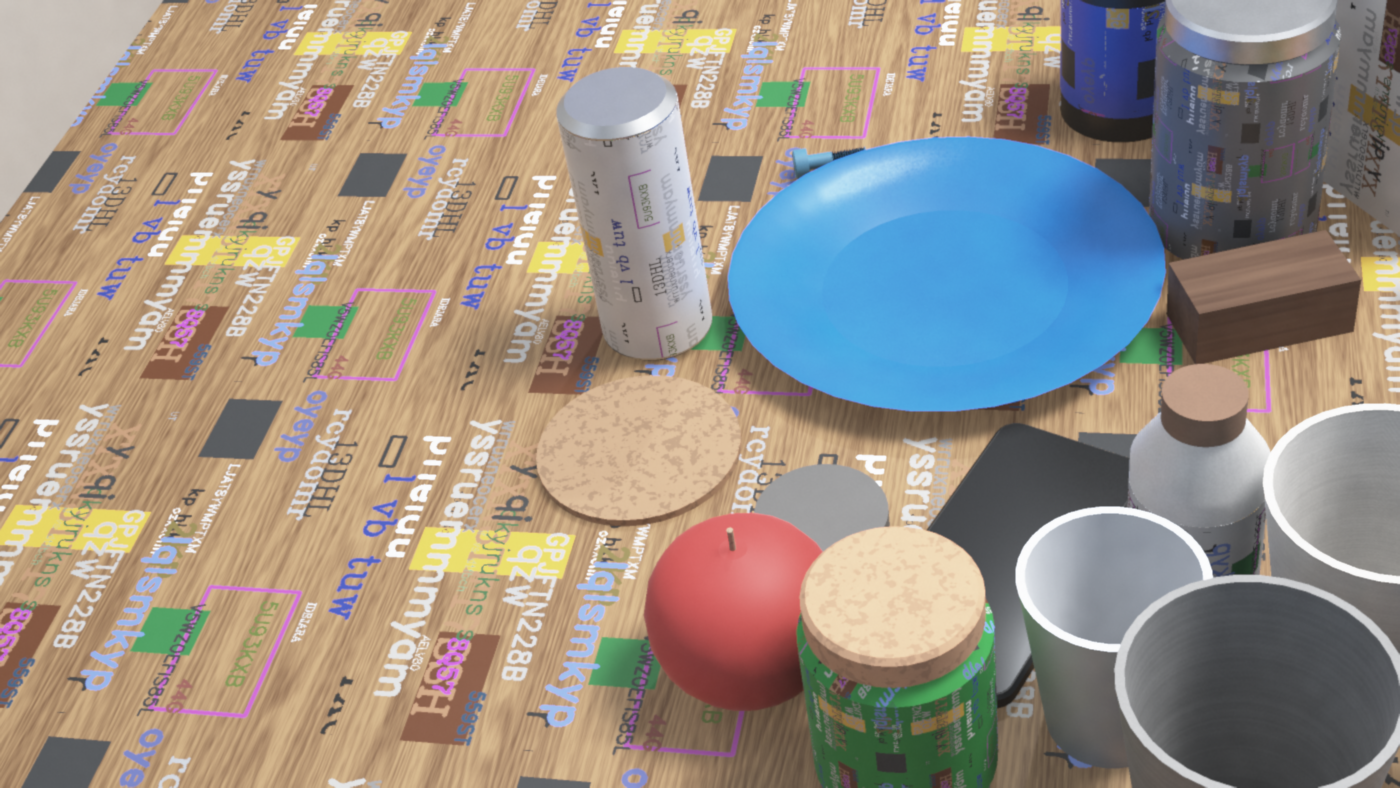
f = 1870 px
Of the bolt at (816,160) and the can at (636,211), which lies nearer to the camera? The can.
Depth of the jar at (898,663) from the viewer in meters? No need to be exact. 0.61 metres.
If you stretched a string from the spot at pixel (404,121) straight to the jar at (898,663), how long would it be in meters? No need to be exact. 0.56 metres.
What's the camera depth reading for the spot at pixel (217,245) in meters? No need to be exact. 1.00 metres.
